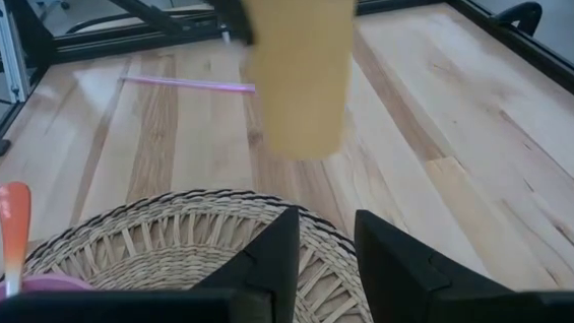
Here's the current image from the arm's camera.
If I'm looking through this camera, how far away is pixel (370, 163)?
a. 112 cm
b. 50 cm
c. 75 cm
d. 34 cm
d
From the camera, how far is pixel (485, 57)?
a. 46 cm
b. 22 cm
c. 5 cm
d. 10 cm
a
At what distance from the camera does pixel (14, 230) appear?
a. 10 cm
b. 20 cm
b
